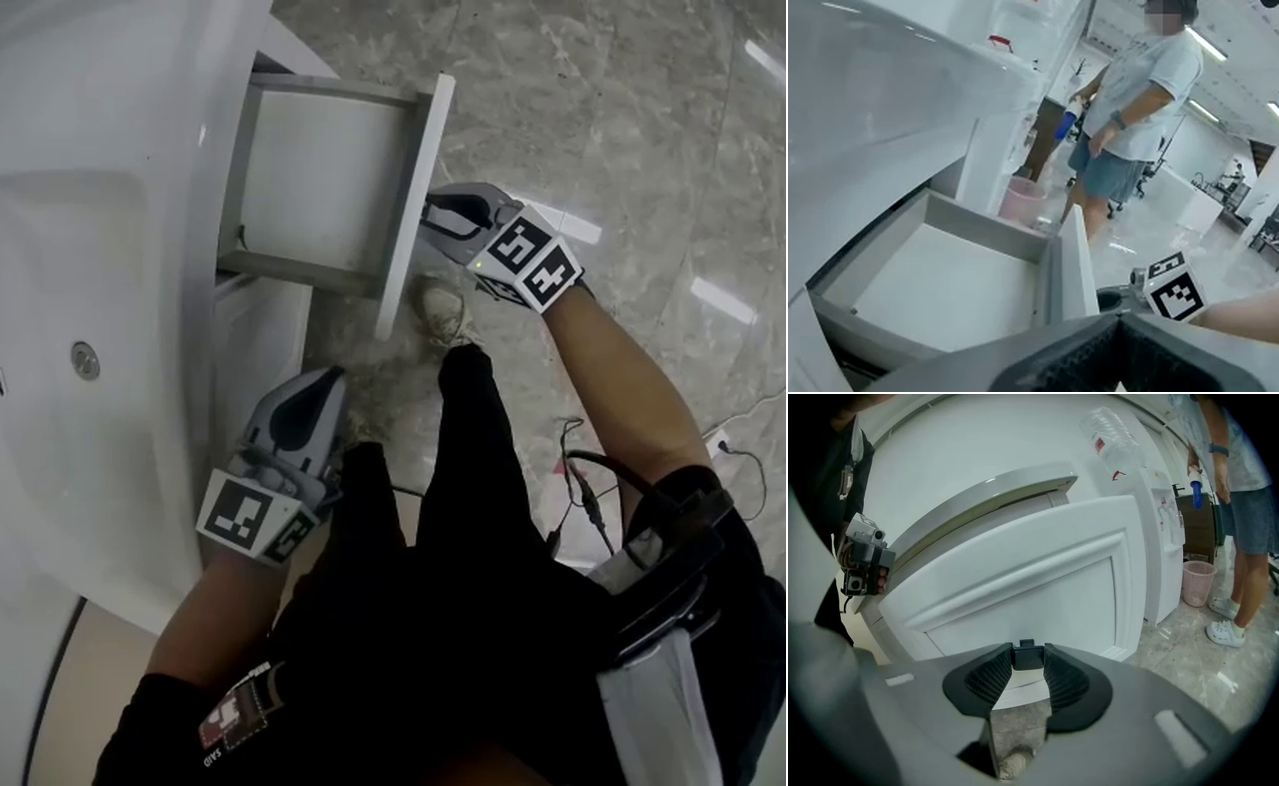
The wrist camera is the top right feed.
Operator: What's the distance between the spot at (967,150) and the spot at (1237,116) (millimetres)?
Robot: 6657 millimetres.
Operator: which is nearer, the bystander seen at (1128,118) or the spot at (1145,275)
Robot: The spot at (1145,275).
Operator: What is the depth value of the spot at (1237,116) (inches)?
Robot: 166 inches.
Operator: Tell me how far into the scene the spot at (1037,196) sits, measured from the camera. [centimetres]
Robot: 151 centimetres.
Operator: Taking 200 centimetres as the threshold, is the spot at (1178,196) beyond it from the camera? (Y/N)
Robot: Y.
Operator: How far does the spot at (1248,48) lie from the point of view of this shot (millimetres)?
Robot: 2139 millimetres.
